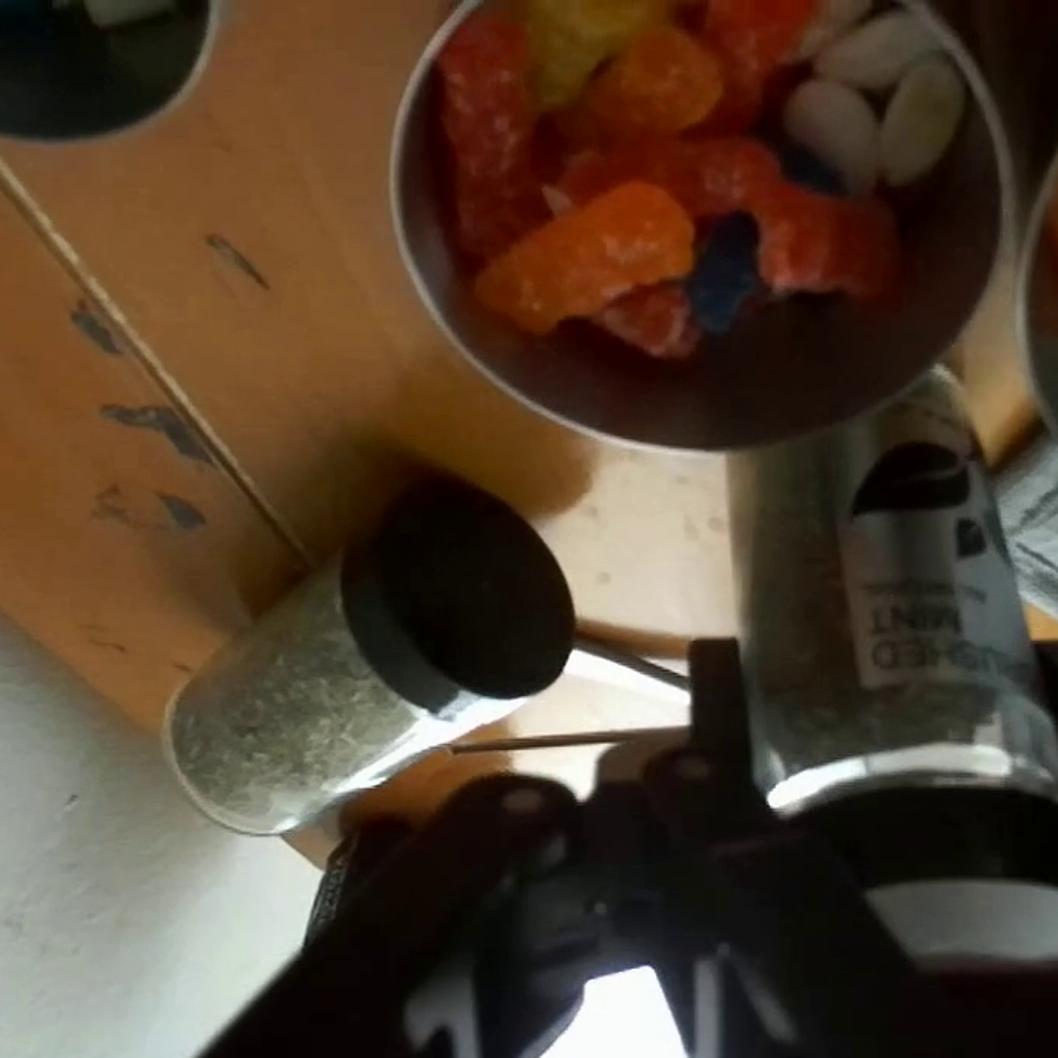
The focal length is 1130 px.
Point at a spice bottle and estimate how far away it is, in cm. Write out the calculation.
Position in the image: (410, 644)
Edge pixels: (297, 586), (435, 748)
Apparent size = √((435 − 297)² + (748 − 586)²) = 213 px
Physical size ≈ 4.0 cm
Distance = focal length × physical size ÷ apparent size = 1130 × 4.0 ÷ 213 = 21.2 cm
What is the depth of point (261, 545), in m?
0.232
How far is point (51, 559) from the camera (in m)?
0.239
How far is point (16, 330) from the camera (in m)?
0.188
